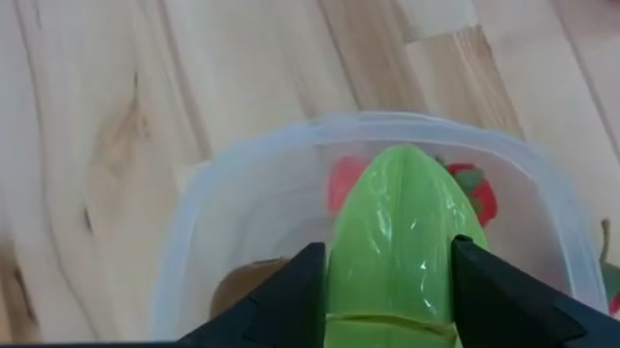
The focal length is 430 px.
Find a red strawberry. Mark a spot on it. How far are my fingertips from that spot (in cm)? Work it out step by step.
Where the fingertips would meet: pixel (386, 260), depth ≈ 11.0 cm
Red strawberry: pixel (468, 175), depth ≈ 17.6 cm
Forward = object depth - fingertip depth = 17.6 - 11.0 = 6.6 cm
Right of the fingertips ≈ 4.0 cm
Down from the fingertips ≈ -2.3 cm
Total distance = sqrt(forward^2 + right^2 + down^2) = sqrt(6.6^2 + 4.0^2 + (-2.3)^2) = 8.1 cm
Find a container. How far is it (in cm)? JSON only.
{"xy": [251, 215], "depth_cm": 20.4}
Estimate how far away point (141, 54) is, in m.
0.21
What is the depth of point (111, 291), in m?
0.20
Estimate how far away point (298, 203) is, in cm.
20.4
